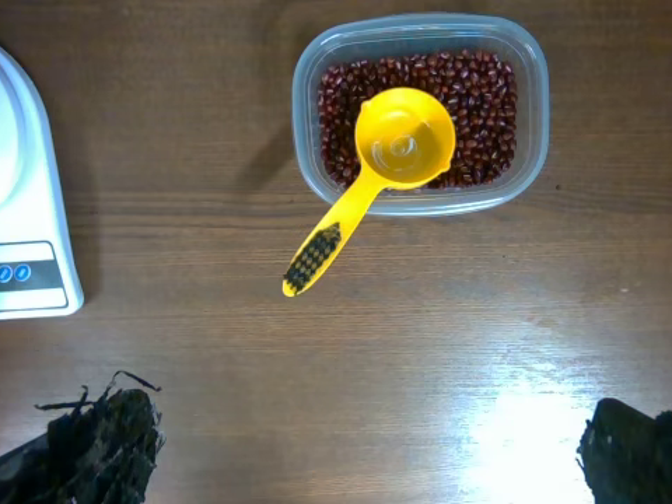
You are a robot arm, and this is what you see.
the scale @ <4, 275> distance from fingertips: 39cm
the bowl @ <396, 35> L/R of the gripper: right
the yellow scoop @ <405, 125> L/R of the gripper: right
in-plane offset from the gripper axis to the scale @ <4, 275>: 29cm to the left and 9cm down
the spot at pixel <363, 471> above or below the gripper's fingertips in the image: below
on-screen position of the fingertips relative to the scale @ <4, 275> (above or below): below
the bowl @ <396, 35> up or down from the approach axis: up
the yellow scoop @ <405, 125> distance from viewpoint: 30cm
